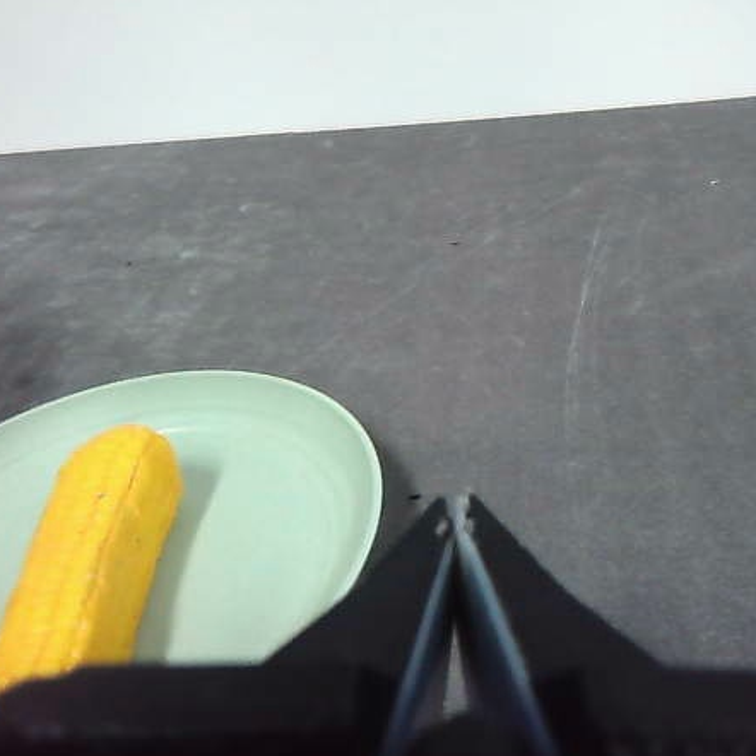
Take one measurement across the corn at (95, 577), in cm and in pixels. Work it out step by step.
Actual size ≈ 4.0 cm
Edge pixels: (28, 554), (146, 595)
Size in the image = √((146 − 28)² + (595 − 554)²) = 125 px
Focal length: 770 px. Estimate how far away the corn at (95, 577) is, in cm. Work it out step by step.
Depth = focal length × actual size ÷ size in the image = 770 × 4.0 ÷ 125 = 24.6 cm
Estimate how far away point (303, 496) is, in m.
0.31
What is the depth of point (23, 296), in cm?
50.9
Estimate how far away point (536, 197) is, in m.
0.58
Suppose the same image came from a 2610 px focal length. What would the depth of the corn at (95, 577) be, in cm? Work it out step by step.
Depth = focal length × actual size ÷ size in the image = 2610 × 4.0 ÷ 125 = 83.5 cm
